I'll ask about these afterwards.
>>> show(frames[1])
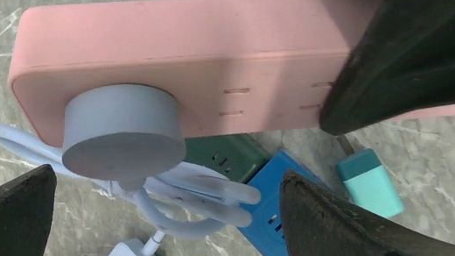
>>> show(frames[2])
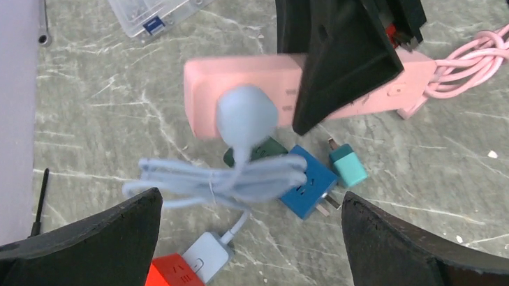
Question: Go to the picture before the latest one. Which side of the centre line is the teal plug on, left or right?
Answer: right

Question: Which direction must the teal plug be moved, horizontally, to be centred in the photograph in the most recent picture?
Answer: left

